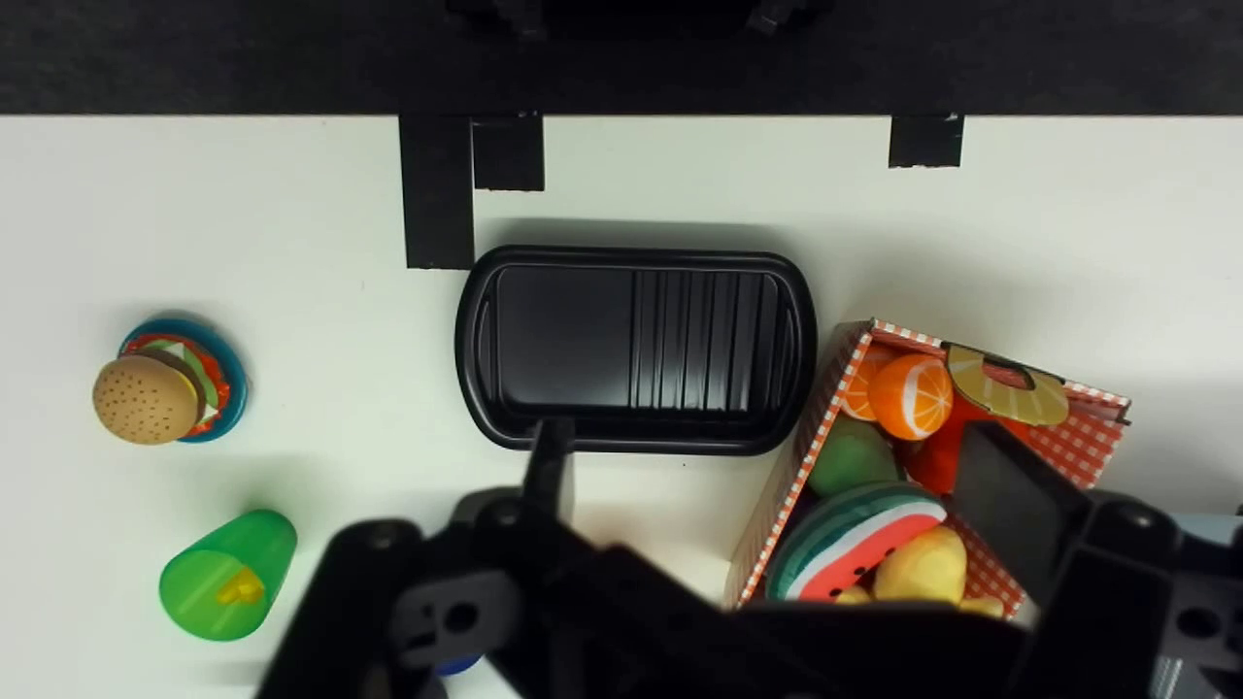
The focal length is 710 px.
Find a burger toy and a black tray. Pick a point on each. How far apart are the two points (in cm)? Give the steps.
Burger toy: pixel (170, 386), depth ≈ 49.1 cm
Black tray: pixel (649, 343), depth ≈ 53.7 cm
Gap in the image plane ≈ 33.3 cm
Depth gap = 53.7 - 49.1 = 4.6 cm
Distance = √(gap in the image plane² + depth gap²) = √(33.3² + 4.6²) = 33.6 cm
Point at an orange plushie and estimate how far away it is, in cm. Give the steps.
Pixel: (913, 386)
Edge pixels: (897, 358), (928, 436)
Size in the image = √((928 - 897)² + (436 - 358)²) = 84 px
Physical size ≈ 5.4 cm
Distance = focal length · physical size / size in the image = 710 · 5.4 / 84 = 45.6 cm
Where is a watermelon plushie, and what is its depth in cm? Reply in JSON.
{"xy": [882, 513], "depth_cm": 45.6}
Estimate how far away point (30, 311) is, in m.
0.537
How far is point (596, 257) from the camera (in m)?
0.496
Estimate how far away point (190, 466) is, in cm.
57.4
